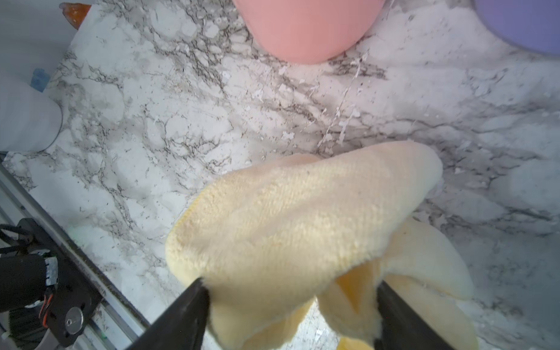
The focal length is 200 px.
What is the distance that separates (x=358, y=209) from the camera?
7.8cm

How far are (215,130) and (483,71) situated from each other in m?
0.306

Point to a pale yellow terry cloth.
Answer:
(304,215)

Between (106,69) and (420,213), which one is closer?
(420,213)

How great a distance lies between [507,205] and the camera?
0.596ft

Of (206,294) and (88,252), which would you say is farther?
(88,252)

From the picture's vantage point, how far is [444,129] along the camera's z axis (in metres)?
0.205

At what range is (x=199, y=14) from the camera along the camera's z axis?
0.318 m

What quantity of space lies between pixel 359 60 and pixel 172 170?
275 millimetres

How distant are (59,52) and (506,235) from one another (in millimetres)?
747

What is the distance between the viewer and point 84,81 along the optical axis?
0.362 metres

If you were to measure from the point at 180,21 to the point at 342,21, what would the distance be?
0.899 ft

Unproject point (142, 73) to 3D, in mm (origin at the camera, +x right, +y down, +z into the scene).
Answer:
(-222, -152, 329)

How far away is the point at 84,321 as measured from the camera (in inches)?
10.59

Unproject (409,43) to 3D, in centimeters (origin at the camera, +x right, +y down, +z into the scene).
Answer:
(14.7, -13.9, 22.8)

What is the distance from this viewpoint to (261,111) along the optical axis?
0.261 meters

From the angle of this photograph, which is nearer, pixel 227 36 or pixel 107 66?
pixel 227 36

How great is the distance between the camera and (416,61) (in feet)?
0.731

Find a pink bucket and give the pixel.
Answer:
(304, 27)
